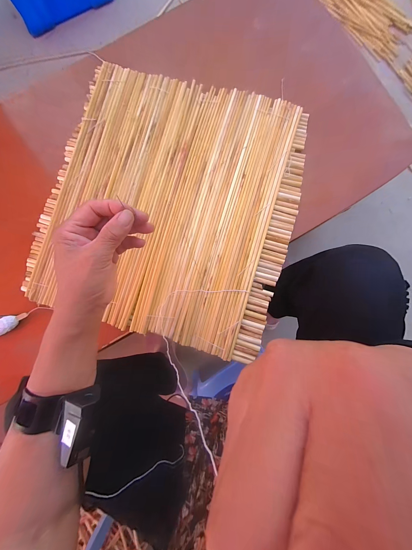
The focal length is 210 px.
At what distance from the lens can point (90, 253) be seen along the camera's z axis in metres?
0.215

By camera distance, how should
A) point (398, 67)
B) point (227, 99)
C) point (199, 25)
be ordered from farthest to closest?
point (398, 67) → point (199, 25) → point (227, 99)

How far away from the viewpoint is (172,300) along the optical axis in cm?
38.6

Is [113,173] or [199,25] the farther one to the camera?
[199,25]

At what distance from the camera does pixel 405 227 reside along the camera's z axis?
0.840 m

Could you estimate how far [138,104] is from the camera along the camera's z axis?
0.440 m

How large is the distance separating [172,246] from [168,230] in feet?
0.108

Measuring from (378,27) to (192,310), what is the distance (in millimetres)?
1386

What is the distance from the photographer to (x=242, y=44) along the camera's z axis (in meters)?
0.461

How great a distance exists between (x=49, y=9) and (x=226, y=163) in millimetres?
1215

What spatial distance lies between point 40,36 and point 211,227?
1.348 meters

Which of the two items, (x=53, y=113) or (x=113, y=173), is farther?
(x=53, y=113)

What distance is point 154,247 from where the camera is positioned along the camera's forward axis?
399mm

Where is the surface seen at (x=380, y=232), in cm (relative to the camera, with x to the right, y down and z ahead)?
(66.8, -16.3, 81.1)

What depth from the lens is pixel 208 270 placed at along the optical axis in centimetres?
38.8

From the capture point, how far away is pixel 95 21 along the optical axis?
976 mm

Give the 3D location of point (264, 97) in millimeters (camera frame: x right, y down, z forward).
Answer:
(119, -361, 430)

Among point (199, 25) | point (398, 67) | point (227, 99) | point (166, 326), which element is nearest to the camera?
point (166, 326)

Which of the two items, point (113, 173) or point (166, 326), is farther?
point (113, 173)

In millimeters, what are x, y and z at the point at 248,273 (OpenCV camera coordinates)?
(77, -2, 381)

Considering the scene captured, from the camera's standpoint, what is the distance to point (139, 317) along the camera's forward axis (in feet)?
1.260

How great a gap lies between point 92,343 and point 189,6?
29.23 inches

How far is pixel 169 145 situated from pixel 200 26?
305mm
